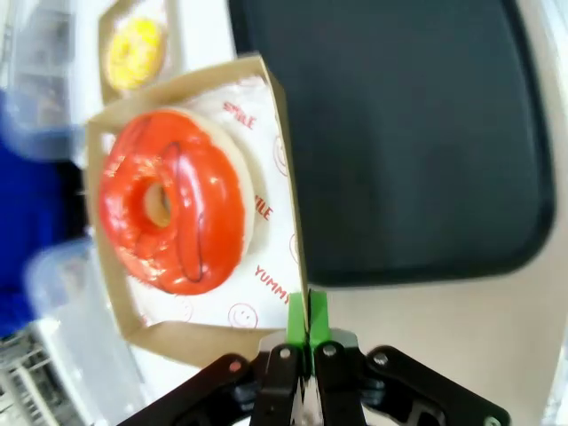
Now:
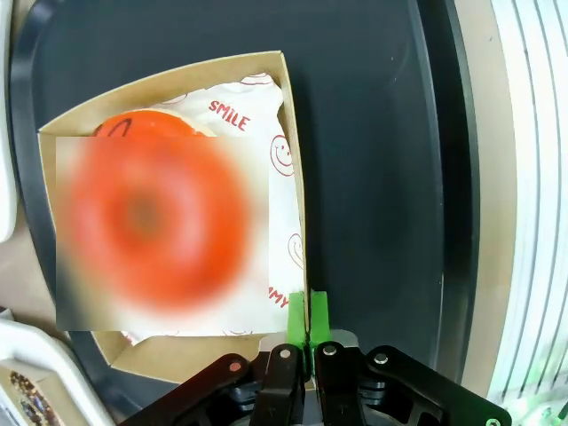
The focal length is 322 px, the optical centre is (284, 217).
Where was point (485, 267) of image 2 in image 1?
[548, 103]
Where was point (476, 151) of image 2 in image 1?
[526, 39]
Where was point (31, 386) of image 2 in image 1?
hidden
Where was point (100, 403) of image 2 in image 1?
hidden
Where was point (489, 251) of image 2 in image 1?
[547, 93]
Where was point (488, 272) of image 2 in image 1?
[550, 106]
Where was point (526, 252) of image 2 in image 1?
out of view
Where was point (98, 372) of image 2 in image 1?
hidden
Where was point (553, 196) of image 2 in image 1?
out of view
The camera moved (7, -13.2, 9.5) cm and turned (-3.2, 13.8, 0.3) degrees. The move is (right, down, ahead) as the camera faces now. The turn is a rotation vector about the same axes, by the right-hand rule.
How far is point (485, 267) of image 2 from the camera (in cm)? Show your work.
Same point in image 1: (548, 103)
Lens distortion: too large to triangulate
Depth by eye ≈ 13.5 cm
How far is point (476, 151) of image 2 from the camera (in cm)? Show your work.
Same point in image 1: (526, 39)
Lens distortion: too large to triangulate
Depth by eye ≈ 12.1 cm
